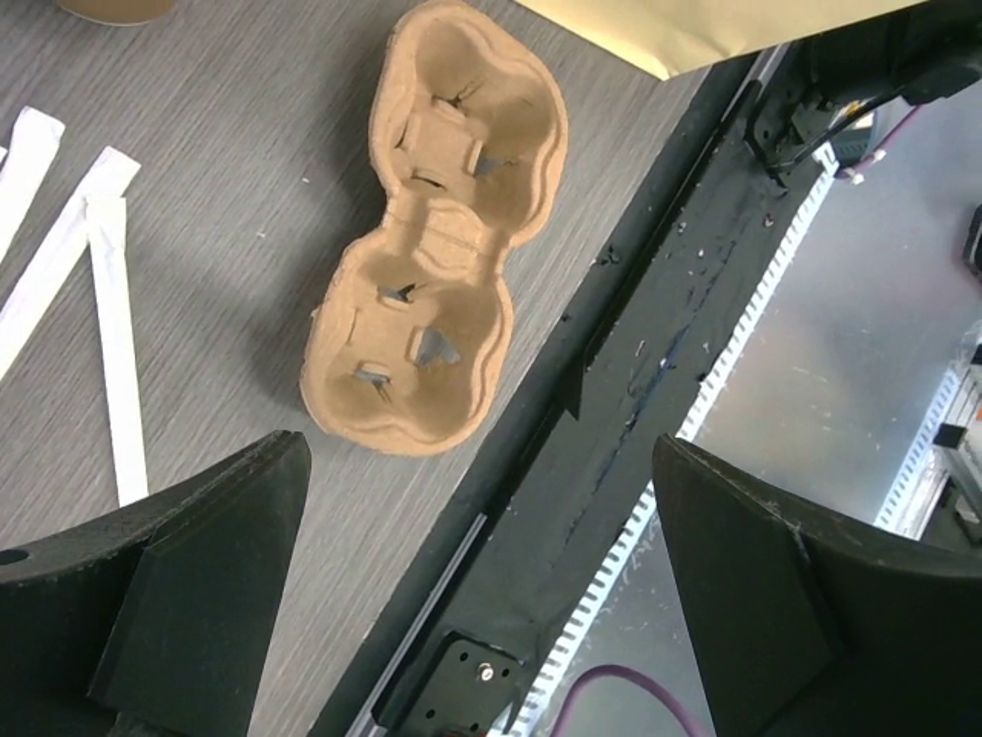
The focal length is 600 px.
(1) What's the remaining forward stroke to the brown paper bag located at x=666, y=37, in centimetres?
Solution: 29.0
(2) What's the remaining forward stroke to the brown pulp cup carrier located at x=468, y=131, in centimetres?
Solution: 22.9
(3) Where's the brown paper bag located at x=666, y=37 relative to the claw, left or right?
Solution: right
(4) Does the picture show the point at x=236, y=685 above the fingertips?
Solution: No.
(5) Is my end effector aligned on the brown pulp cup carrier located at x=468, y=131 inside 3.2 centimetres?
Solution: No.
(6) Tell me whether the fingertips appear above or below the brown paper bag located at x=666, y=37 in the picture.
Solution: Below.
